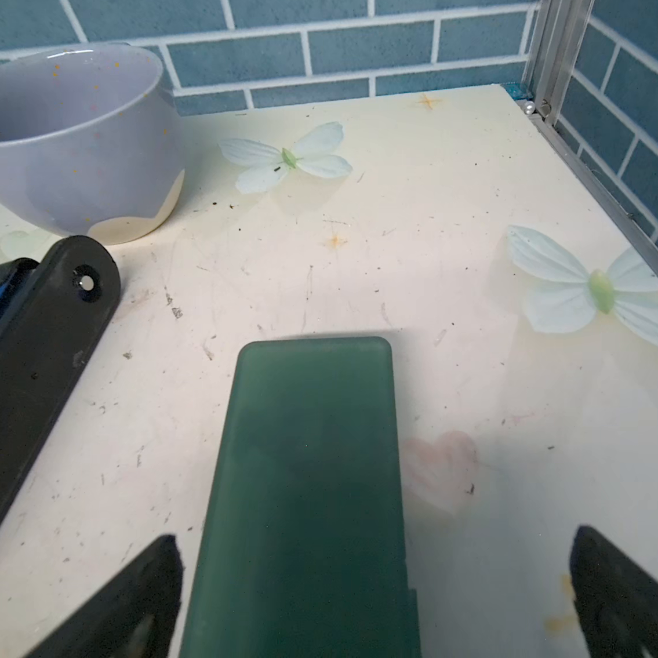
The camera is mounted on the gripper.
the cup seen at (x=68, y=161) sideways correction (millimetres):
left: 147
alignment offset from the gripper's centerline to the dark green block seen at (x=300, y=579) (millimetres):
left: 20 and down: 33
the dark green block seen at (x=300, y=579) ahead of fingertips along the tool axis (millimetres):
14
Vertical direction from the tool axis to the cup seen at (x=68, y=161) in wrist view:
up
